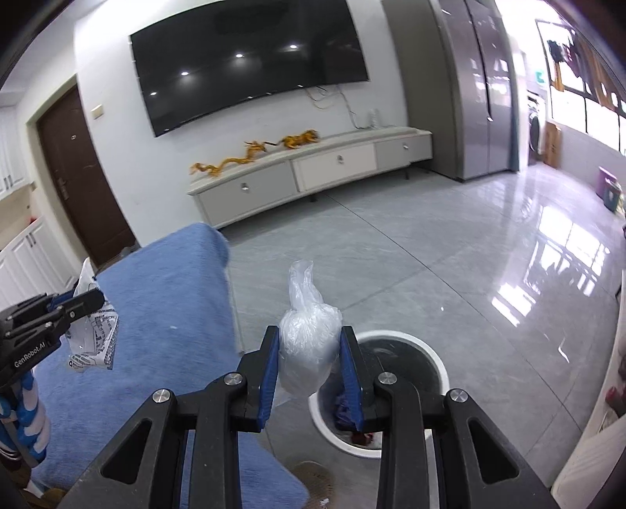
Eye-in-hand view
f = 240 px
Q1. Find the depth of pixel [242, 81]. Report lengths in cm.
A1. Maybe 110.6 centimetres.

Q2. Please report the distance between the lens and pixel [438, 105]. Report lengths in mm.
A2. Around 1267 millimetres.

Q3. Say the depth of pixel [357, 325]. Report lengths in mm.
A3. The depth is 786 millimetres.

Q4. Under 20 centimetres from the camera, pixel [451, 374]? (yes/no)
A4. No

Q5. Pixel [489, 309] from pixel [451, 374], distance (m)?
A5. Best guess: 0.312 metres.

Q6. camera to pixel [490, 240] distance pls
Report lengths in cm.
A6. Somewhere near 95.0 centimetres.

